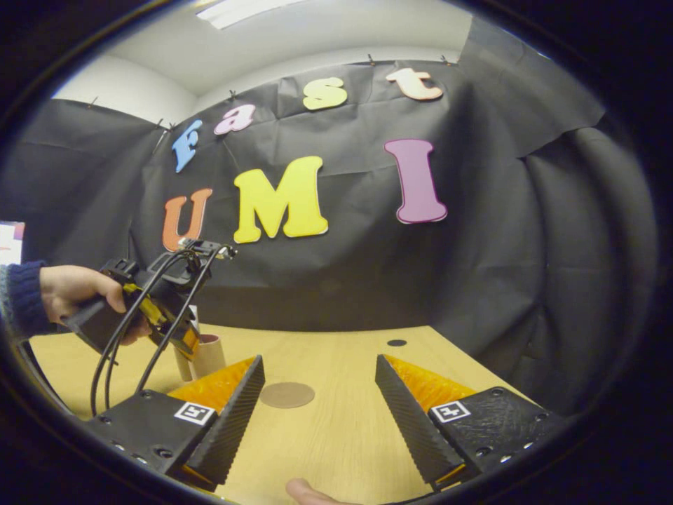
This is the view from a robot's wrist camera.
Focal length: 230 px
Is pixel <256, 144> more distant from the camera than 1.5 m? No.
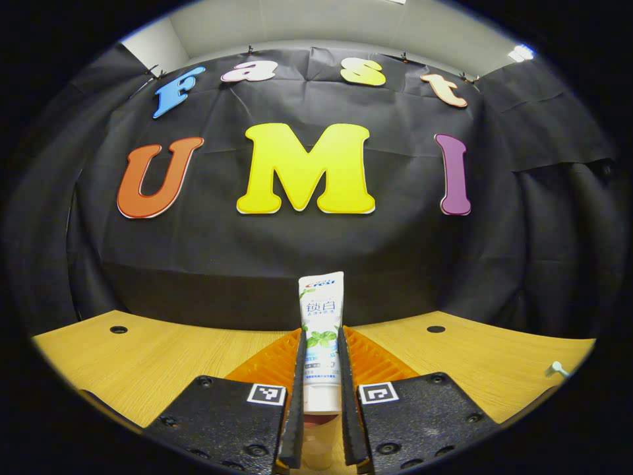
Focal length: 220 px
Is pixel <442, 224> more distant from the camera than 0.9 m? No.
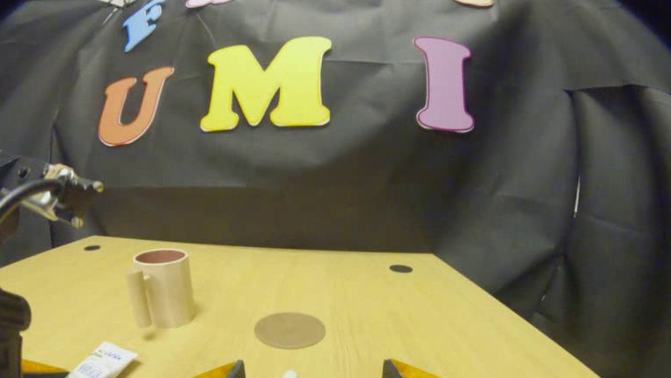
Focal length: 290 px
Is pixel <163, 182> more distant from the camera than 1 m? No.
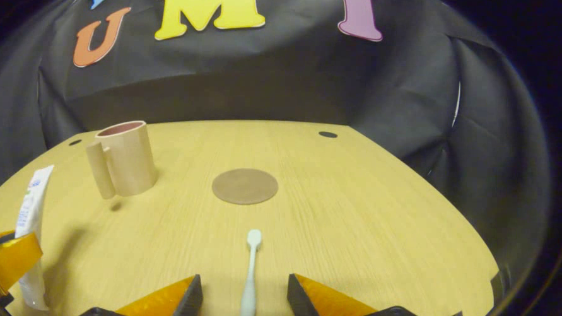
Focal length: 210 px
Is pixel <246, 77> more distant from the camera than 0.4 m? Yes.
